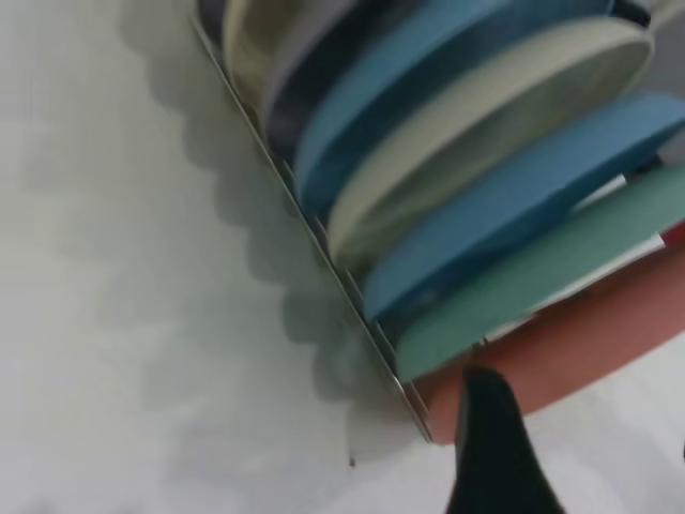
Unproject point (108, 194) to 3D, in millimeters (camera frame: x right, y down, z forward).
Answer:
(-122, -36, 333)

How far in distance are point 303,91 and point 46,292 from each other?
0.499 ft

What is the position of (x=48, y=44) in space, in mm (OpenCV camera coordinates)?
(-157, -115, 344)

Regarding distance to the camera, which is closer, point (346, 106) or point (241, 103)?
point (346, 106)

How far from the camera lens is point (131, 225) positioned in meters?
0.33

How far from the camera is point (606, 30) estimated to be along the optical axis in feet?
0.96

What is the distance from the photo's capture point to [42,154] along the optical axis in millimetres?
320

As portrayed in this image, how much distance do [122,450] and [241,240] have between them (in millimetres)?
131

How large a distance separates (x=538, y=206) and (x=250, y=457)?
184 mm

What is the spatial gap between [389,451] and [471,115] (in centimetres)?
20.4

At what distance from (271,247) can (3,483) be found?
0.18 m

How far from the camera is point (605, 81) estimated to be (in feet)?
1.06

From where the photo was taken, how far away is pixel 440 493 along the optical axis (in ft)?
1.29

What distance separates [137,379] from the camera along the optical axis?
12.14 inches

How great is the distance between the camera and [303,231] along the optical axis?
0.40m

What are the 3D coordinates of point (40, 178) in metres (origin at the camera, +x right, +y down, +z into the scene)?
(-0.147, -0.041, 0.315)

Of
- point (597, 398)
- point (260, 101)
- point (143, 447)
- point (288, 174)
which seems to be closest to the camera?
point (143, 447)

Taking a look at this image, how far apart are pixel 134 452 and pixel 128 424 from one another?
1.3 cm

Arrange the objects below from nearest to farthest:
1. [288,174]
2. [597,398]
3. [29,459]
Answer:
[29,459], [288,174], [597,398]

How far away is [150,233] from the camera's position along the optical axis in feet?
1.11

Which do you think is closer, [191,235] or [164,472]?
[164,472]

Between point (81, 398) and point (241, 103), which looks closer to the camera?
point (81, 398)

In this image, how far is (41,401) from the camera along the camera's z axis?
0.28m
